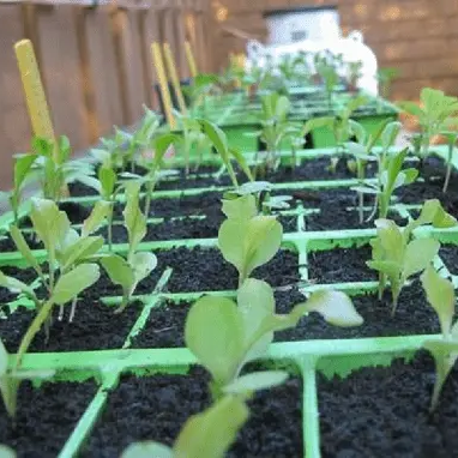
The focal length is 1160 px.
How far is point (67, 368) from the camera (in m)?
0.595
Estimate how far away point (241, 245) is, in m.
0.637
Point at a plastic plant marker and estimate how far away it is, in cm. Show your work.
Position in the image: (163, 83)
Edges: (154, 42), (173, 128)
Size in pixels = √((173 - 154)² + (128 - 42)²) = 88 px
True size ≈ 9.0 cm
Distance from the camera = focal length · true size / size in pixels = 1160 · 9.0 / 88 = 118.6 cm
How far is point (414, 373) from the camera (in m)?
0.584
